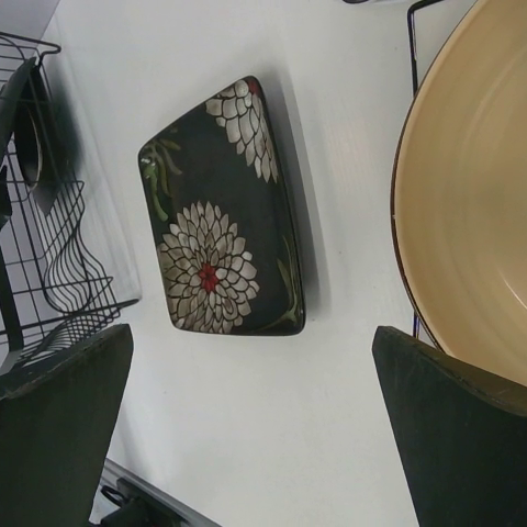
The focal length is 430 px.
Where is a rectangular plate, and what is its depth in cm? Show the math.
Location: (219, 203)
Edge pixels: (198, 106), (245, 334)
Size in pixels = sqrt((245 - 198)**2 + (334 - 106)**2) = 233 px
Real size ~ 19.4 cm
Distance = focal length * real size / size in pixels = 430 * 19.4 / 233 = 35.8 cm
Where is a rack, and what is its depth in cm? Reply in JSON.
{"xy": [55, 296], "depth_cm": 84.3}
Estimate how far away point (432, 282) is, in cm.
19.9
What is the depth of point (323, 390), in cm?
33.4
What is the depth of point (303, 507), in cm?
37.9
